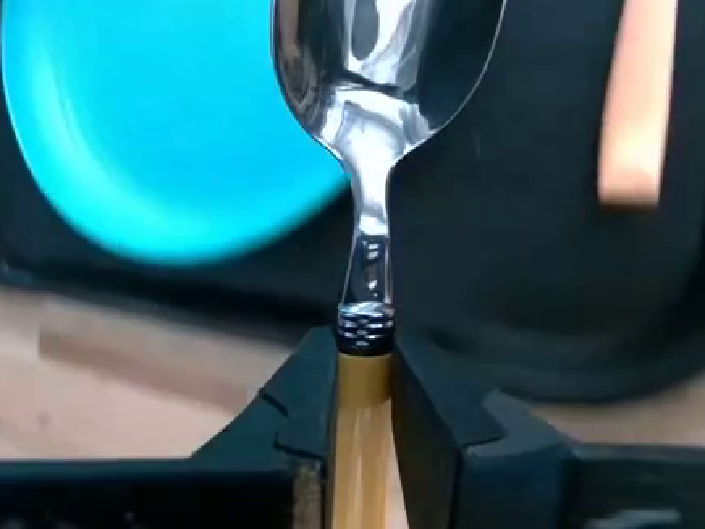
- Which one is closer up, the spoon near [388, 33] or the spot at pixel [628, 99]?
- the spoon near [388, 33]
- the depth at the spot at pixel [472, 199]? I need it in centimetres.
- ~21.6 centimetres
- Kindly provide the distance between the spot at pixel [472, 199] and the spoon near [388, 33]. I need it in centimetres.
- ~13.0 centimetres
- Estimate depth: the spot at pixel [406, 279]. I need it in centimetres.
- ~22.5 centimetres
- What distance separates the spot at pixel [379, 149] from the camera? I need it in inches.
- ~3.9 inches
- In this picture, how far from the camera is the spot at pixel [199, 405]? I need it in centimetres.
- ~26.8 centimetres
